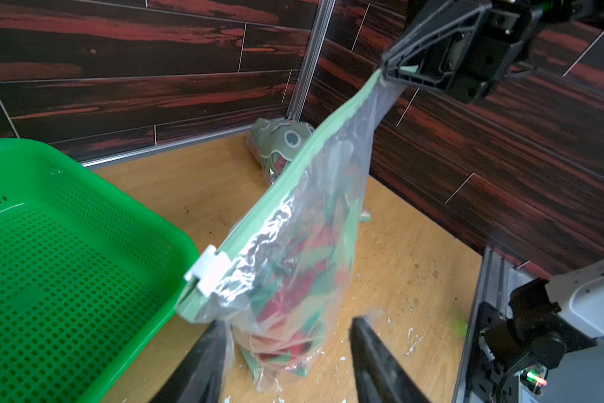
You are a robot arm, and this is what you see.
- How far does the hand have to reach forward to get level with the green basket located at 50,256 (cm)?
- 19.8 centimetres from the fingertips.
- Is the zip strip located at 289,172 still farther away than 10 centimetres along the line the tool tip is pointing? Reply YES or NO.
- NO
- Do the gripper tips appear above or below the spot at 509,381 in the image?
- The gripper tips appear above the spot at 509,381 in the image.
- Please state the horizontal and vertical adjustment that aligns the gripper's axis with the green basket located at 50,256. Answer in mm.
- To line the gripper up with the green basket located at 50,256 in its own frame, it should move 332 millimetres to the left and 134 millimetres down.
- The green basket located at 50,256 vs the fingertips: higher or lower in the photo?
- In the photo, the green basket located at 50,256 appears higher than the fingertips.
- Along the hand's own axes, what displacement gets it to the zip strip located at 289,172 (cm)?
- The TCP reaches the zip strip located at 289,172 after a tool-frame translation of 0.3 centimetres to the right, 4.0 centimetres up and 5.9 centimetres forward.
